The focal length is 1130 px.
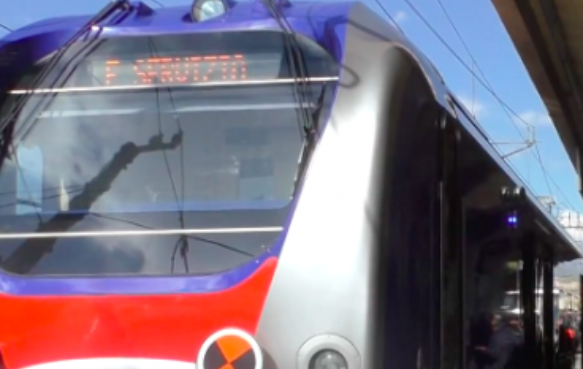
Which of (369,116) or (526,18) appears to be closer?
(369,116)

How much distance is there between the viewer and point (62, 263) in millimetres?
5203

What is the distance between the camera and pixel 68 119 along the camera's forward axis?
552cm

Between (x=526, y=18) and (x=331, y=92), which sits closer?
(x=331, y=92)

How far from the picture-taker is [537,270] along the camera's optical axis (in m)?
10.9

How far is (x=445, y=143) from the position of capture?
586cm

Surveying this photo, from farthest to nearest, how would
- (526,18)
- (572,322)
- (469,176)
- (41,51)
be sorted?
(572,322) > (526,18) > (469,176) > (41,51)

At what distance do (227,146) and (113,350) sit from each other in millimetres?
1080

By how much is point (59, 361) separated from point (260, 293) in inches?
37.0

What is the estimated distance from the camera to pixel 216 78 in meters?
5.38

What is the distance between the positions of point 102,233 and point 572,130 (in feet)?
40.3

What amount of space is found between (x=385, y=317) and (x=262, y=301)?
1.71 feet

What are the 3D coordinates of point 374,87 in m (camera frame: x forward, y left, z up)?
(4.97, -0.37, 0.43)

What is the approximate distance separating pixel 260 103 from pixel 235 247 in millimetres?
727

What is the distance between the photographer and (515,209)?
29.5 ft

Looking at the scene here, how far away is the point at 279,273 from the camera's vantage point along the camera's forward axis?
4728mm

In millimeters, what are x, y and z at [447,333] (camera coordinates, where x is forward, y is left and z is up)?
(5765, -804, -769)

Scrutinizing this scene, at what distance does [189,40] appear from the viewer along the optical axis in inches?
216

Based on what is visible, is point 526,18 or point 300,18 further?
point 526,18

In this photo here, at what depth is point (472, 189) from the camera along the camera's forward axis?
22.4 ft

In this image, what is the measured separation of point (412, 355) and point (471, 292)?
176 centimetres

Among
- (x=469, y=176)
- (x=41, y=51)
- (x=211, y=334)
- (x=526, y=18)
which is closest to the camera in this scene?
(x=211, y=334)

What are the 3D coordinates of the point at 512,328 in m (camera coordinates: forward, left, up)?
(8.61, -1.71, -1.11)
